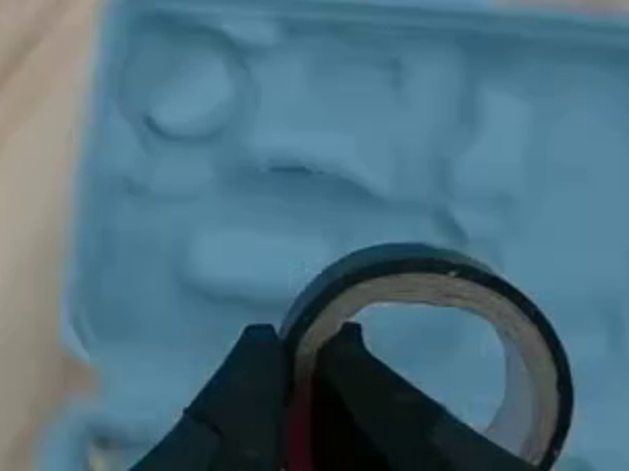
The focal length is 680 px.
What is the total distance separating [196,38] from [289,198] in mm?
61

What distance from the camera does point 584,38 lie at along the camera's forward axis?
0.770 ft

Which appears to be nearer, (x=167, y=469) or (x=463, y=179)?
(x=167, y=469)

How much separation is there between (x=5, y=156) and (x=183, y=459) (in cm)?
17.7

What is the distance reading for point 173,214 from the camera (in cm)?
20.3

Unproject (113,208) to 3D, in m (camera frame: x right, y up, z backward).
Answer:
(-0.062, 0.008, -0.200)

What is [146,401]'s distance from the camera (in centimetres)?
19.4

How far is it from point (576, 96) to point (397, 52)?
6.0cm

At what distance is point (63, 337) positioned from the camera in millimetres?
194

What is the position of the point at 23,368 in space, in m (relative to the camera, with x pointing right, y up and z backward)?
(-0.088, -0.040, -0.193)

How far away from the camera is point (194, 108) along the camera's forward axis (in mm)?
208

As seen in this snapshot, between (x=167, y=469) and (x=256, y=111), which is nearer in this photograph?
(x=167, y=469)

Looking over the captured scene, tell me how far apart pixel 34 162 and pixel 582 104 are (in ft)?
0.583

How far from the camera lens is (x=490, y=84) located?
0.733 feet

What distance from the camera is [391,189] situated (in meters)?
0.209

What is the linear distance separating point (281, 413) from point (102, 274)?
0.138 meters

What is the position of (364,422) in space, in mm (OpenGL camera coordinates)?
(5, -20, -73)

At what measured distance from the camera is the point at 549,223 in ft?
0.716

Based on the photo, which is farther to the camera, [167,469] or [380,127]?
[380,127]

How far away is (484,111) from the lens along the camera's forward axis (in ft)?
0.726

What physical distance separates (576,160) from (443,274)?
0.443ft
